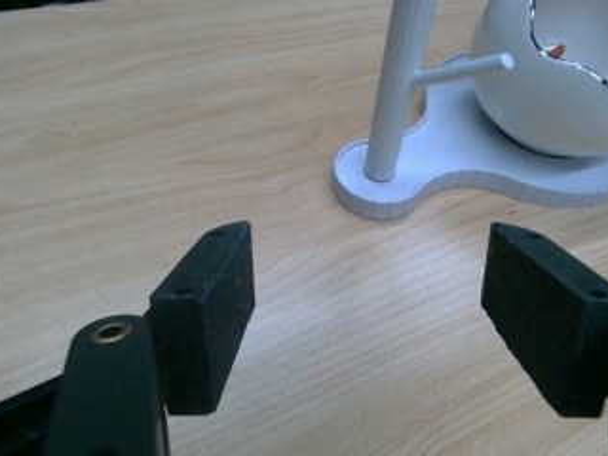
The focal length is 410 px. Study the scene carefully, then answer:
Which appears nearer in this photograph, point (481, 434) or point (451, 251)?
point (481, 434)

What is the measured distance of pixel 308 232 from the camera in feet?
0.813

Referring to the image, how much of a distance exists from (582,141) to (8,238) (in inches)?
13.05

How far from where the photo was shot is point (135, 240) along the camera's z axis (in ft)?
0.792

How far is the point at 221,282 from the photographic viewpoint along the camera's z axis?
0.081m

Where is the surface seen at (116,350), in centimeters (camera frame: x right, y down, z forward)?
(-2.8, 1.9, 6.4)

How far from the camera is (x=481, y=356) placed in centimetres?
20.4

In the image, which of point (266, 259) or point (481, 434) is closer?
point (481, 434)

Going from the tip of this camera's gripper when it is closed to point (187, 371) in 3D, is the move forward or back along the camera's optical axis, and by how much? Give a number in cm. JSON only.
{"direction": "back", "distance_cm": 3.8}

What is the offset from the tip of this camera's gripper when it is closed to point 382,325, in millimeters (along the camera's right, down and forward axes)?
(24, 44, 101)

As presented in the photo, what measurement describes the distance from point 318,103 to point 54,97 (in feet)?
0.636

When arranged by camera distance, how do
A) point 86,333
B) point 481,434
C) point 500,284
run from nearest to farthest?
point 86,333, point 500,284, point 481,434

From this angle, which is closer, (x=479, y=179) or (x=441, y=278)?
(x=441, y=278)

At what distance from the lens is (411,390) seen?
194 millimetres

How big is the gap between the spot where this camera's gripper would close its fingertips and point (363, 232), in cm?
13.8

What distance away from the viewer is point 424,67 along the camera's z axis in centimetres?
35.5

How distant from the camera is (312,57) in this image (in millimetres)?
357

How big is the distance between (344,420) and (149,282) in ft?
0.405

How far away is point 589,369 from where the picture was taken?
0.067 meters

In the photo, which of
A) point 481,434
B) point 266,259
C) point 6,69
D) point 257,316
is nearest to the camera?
point 481,434

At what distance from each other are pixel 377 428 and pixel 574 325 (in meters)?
0.139

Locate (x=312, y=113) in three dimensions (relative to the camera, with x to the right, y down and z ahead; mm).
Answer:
(7, -87, 313)

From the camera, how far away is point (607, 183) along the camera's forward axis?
0.260m

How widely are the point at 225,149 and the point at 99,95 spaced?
4.37 inches

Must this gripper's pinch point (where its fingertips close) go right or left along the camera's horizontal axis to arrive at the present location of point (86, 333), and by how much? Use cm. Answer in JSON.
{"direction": "left", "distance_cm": 5.2}

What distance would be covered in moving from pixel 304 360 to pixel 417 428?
6.0 centimetres

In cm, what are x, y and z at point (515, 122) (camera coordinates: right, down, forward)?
(13.0, -6.5, 24.3)
